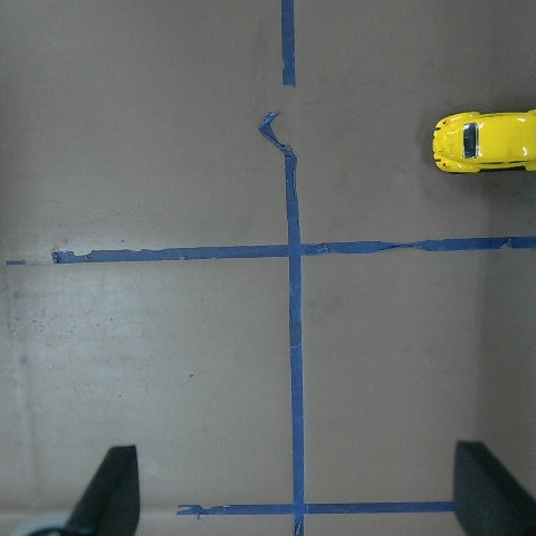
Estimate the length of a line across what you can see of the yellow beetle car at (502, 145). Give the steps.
Actual span ≈ 4.2 cm
Endpoints: (501, 113), (503, 169)
Span in pixels = √((503 - 501)² + (169 - 113)²) = 56 px
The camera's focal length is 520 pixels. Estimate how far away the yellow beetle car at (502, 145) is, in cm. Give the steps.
Distance = focal length · actual span / span in pixels = 520 · 4.2 / 56 = 39.0 cm
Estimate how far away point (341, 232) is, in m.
0.438
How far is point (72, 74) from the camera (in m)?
0.426
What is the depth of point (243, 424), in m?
0.468
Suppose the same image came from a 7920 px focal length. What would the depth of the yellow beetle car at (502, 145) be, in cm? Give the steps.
Distance = focal length · actual span / span in pixels = 7920 · 4.2 / 56 = 594.0 cm
